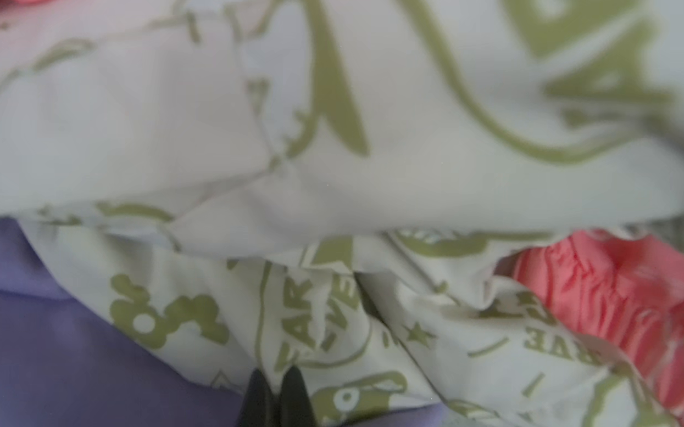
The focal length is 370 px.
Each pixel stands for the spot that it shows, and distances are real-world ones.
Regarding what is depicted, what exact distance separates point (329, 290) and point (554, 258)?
0.089 metres

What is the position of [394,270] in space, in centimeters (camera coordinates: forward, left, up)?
(8.7, -1.1, -1.2)

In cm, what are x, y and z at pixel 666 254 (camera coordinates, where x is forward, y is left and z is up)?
(12.7, -9.1, -1.0)

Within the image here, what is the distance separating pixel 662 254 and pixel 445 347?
7.3 centimetres

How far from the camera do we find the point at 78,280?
0.083 meters

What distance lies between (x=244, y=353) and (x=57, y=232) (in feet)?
0.178

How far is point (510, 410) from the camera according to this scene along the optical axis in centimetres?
10.9

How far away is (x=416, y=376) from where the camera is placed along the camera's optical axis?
10.8 cm

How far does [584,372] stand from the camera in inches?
4.30

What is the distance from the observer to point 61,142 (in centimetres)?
4.8

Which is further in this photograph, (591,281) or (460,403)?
(591,281)

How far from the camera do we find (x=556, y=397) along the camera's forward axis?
108 millimetres

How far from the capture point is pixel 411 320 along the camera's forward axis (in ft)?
0.332

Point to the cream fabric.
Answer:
[270,68]

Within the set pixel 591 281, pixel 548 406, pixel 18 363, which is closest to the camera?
pixel 18 363

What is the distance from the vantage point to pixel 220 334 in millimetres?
93

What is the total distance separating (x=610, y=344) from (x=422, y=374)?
0.193 feet

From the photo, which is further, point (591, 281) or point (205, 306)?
point (591, 281)
